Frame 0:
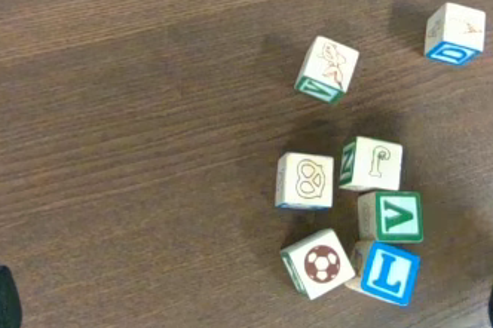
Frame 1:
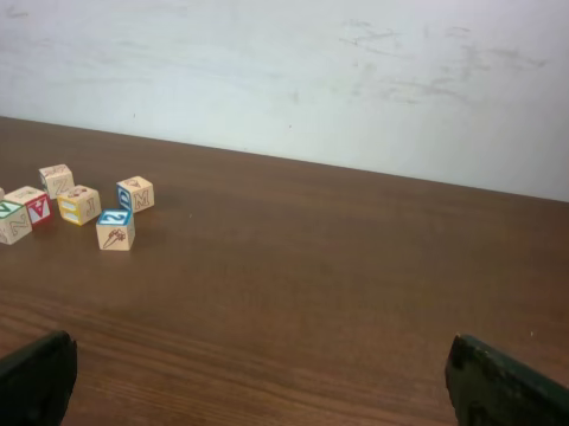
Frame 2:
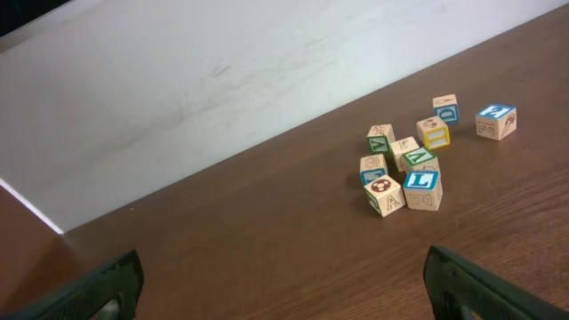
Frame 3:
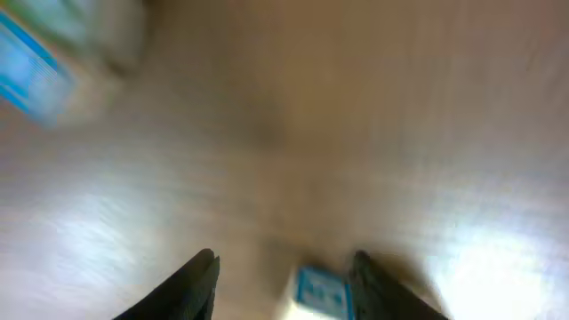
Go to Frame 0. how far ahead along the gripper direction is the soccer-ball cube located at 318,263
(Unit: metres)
That'd be 0.143 m.

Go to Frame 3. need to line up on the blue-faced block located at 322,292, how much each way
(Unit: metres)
0.020 m right and 0.046 m down.

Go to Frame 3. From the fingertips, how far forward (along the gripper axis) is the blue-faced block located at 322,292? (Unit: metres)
Something like 0.029 m.

